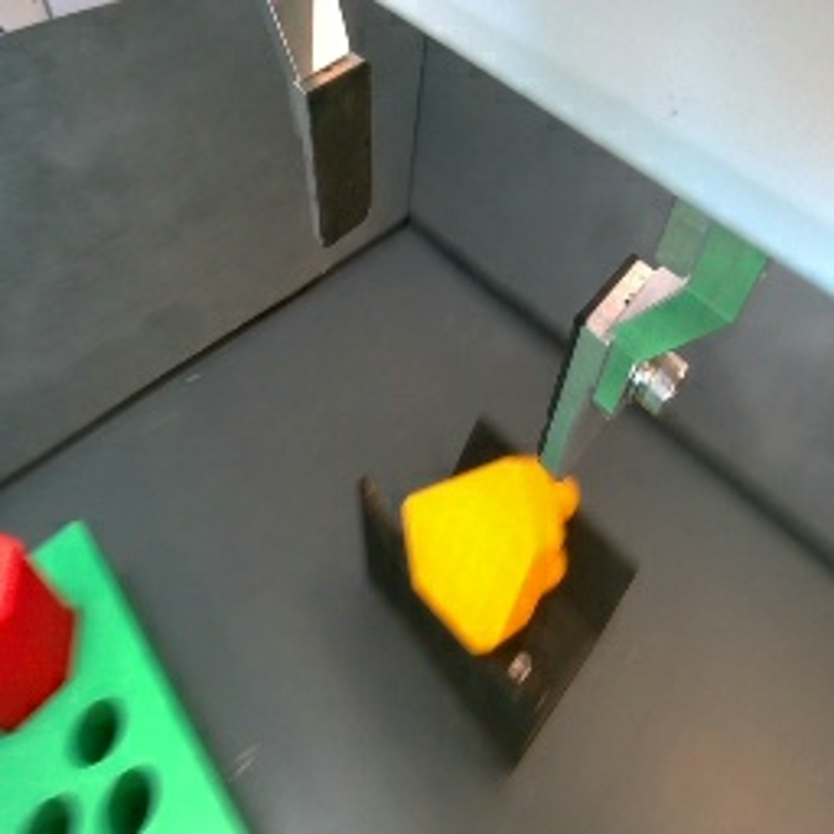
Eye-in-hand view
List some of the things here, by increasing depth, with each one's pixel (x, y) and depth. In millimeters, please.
black metal bracket: [513, 689]; 224 mm
green perforated block: [115, 750]; 225 mm
yellow plastic object: [483, 545]; 229 mm

